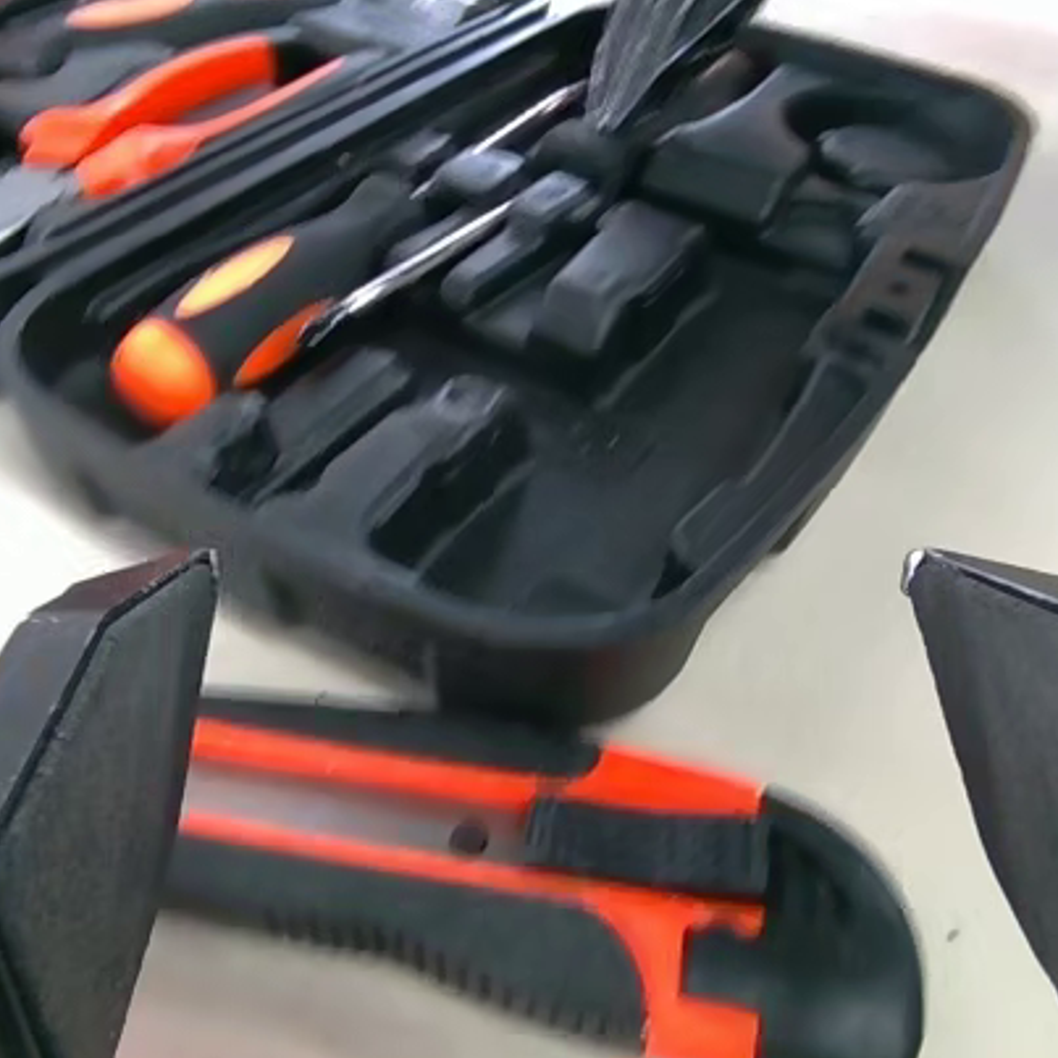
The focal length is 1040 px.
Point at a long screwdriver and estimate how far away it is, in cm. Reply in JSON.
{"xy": [240, 318], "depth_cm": 19.3}
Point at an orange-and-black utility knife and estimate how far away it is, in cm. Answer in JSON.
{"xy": [620, 896], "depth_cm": 13.1}
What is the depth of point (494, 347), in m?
0.210
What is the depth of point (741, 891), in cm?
12.9
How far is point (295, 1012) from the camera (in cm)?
12.5
